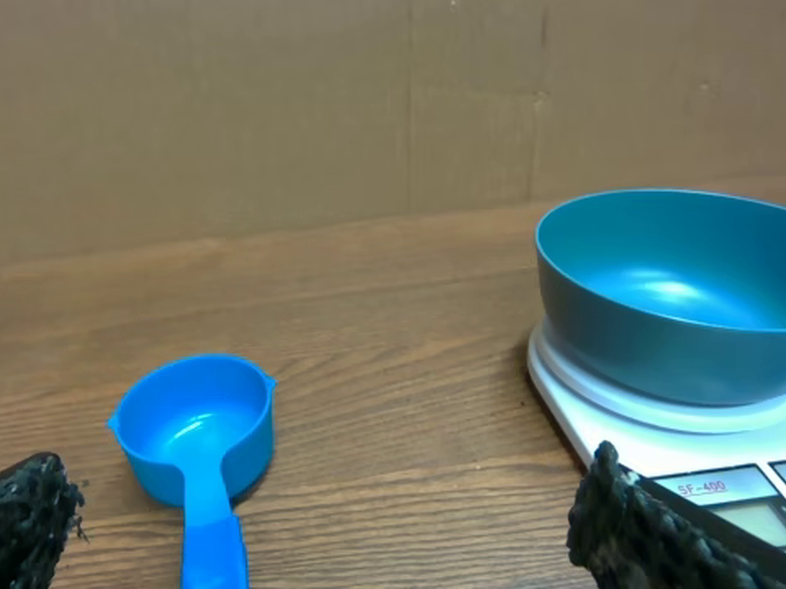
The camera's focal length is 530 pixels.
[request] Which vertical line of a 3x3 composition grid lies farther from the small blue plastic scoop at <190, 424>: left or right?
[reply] right
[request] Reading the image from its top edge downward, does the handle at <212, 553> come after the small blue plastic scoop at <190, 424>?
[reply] yes
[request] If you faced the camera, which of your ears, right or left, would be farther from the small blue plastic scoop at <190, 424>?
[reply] left
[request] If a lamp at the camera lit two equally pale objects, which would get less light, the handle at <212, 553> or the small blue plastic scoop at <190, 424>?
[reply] the small blue plastic scoop
